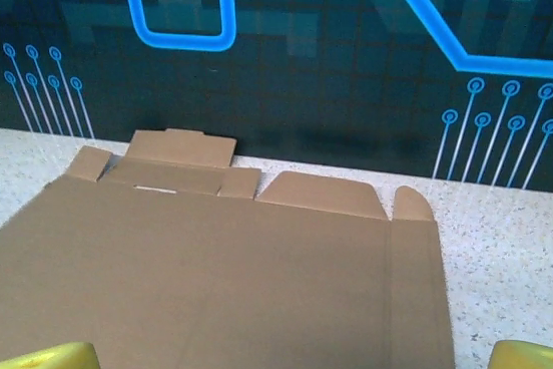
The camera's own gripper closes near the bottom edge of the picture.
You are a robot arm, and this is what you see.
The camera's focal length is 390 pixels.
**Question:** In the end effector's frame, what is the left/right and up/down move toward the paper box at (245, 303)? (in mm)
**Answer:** 40mm to the left and 155mm down

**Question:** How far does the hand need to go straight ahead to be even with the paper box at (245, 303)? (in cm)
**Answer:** 21.5cm

